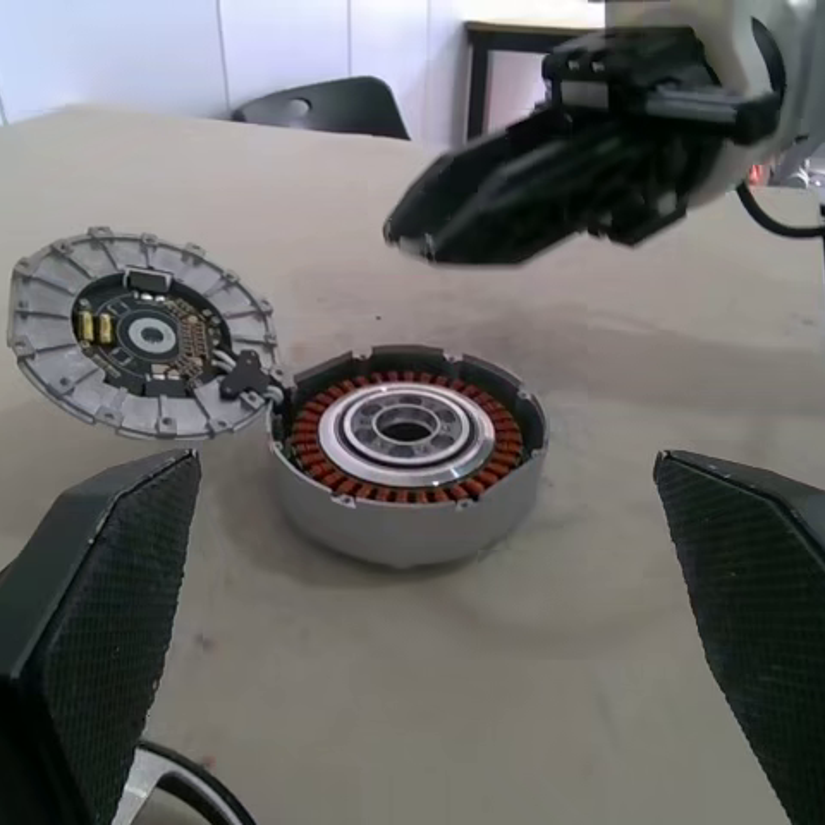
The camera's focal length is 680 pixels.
Question: Can you estimate how wide the lid near x=133, y=330 actually is?
A) 8.6cm
B) 15.1cm
Answer: A) 8.6cm

Question: How far does the lid near x=133, y=330 lie from the point of view of this shot?
A) 47.7cm
B) 208.4cm
C) 22.8cm
D) 99.7cm
Answer: C) 22.8cm

